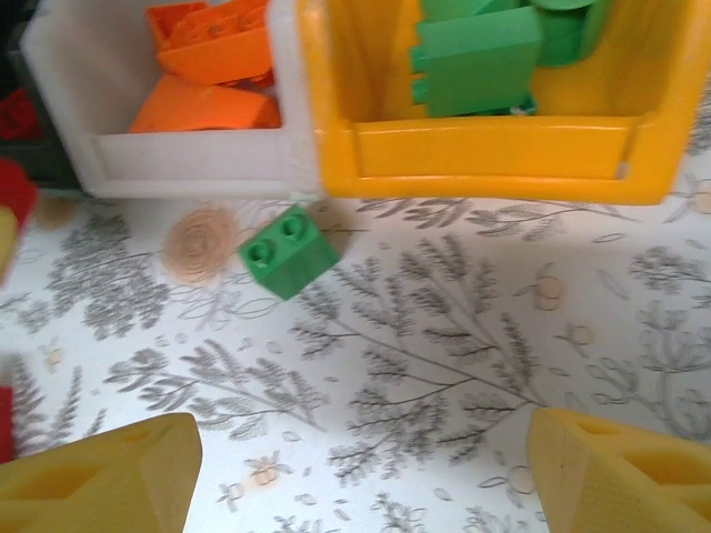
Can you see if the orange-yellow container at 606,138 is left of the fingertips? no
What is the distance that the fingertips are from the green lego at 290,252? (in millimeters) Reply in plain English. The Euclidean distance from the gripper fingertips to the green lego at 290,252 is 89 millimeters.
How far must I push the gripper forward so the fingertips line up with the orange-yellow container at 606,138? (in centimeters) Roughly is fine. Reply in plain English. To be level with the orange-yellow container at 606,138, the gripper must still advance 7 centimeters.
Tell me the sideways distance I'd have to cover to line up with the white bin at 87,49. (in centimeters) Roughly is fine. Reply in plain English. The sideways correction needed to align the end effector with the white bin at 87,49 is 12 centimeters left.
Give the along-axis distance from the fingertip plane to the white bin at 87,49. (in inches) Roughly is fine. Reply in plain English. The approach depth from the fingertips to the white bin at 87,49 is about 6 inches.
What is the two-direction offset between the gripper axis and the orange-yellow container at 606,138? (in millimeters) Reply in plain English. To center the orange-yellow container at 606,138 on the tool axis, the gripper moves 78 millimeters right and 51 millimeters up.
